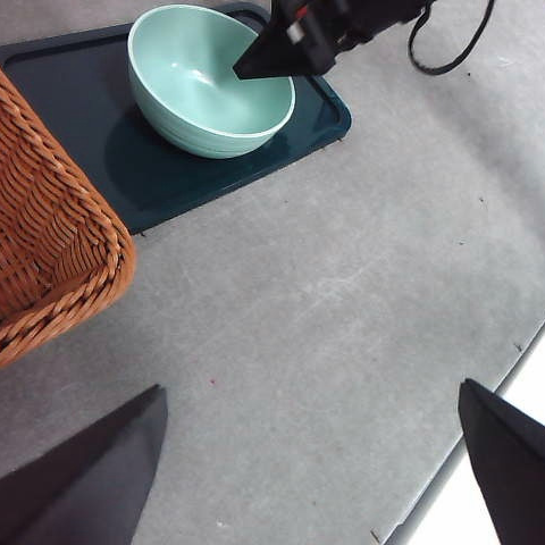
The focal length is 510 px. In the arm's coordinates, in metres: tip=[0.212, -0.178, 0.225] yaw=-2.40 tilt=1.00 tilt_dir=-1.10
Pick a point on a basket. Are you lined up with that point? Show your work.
Basket: pixel (40, 254)
Going straight down, the gripper lands at: (175, 521)
Error right in the picture: about -0.101 m
Error up in the picture: about 0.131 m
Picture right, in the arm's axes = (cos(yaw), sin(yaw)) = (cos(-2.40), sin(-2.40)) = (-0.737, -0.675)
Picture up, in the arm's axes = (-sin(yaw), cos(yaw)) = (0.675, -0.737)
Move = error right * picture right + error up * picture up = -0.101 * (-0.737, -0.675) + 0.131 * (0.675, -0.737) = (0.163, -0.028) m
Target = tip + move = (0.212, -0.178) + (0.163, -0.028) = (0.375, -0.206) m
Distance to move = sqrt(0.163^2 + (-0.028)^2) = 0.165 m
Lined up (within 0.02 m)? 0.165 >= 0.02, so no
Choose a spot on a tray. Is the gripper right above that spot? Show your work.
Tray: pixel (70, 76)
Going straight down, the gripper lands at: (175, 521)
Error right in the picture: about -0.121 m
Error up in the picture: about 0.285 m
Picture right, in the arm's axes = (cos(yaw), sin(yaw)) = (cos(-2.40), sin(-2.40)) = (-0.737, -0.675)
Picture up, in the arm's axes = (-sin(yaw), cos(yaw)) = (0.675, -0.737)
Move = error right * picture right + error up * picture up = -0.121 * (-0.737, -0.675) + 0.285 * (0.675, -0.737) = (0.282, -0.128) m
Target = tip + move = (0.212, -0.178) + (0.282, -0.128) = (0.494, -0.306) m
Distance to move = sqrt(0.282^2 + (-0.128)^2) = 0.310 m
Lined up (within 0.02 m)? 0.310 >= 0.02, so no
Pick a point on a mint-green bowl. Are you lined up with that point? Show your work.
Mint-green bowl: pixel (184, 48)
Going straight down, the gripper lands at: (175, 521)
Error right in the picture: about -0.049 m
Error up in the picture: about 0.328 m
Picture right, in the arm's axes = (cos(yaw), sin(yaw)) = (cos(-2.40), sin(-2.40)) = (-0.737, -0.675)
Picture up, in the arm's axes = (-sin(yaw), cos(yaw)) = (0.675, -0.737)
Move = error right * picture right + error up * picture up = -0.049 * (-0.737, -0.675) + 0.328 * (0.675, -0.737) = (0.258, -0.209) m
Target = tip + move = (0.212, -0.178) + (0.258, -0.209) = (0.470, -0.387) m
Distance to move = sqrt(0.258^2 + (-0.209)^2) = 0.332 m
Lined up (within 0.02 m)? 0.332 >= 0.02, so no
